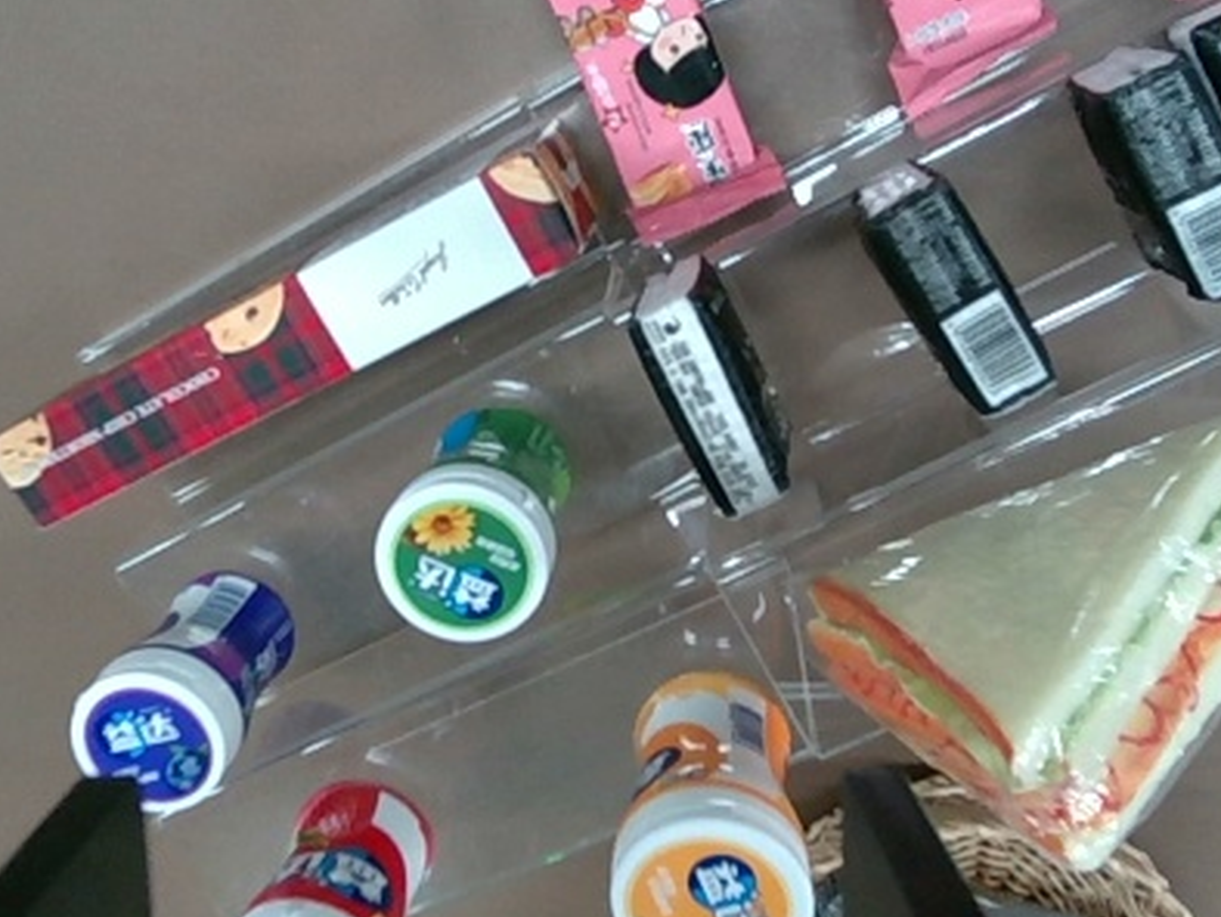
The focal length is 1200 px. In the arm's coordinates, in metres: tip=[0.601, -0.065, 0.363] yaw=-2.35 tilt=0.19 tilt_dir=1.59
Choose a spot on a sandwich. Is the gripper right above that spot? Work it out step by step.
Sandwich: at (1052, 642)
Spot straight below the gripper: (649, 352)
Gap right in the picture ≈ 0.105 m
Gap up in the picture ≈ -0.049 m
Picture right, in the arm's axes = (cos(yaw), sin(yaw)) = (cos(-2.35), sin(-2.35)) = (-0.703, -0.711)
Picture up, in the arm's axes = (-sin(yaw), cos(yaw)) = (0.711, -0.703)
Move = gap right × picture right + gap up × picture up = 0.105 × (-0.703, -0.711) + (-0.049) × (0.711, -0.703) = (-0.109, -0.040) m
Target = tip + move = (0.601, -0.065) + (-0.109, -0.040) = (0.492, -0.105) m
Distance to move = √((-0.109)² + (-0.040)²) = 0.116 m
Lined up (within 0.02 m)? 0.116 ≥ 0.02, so no
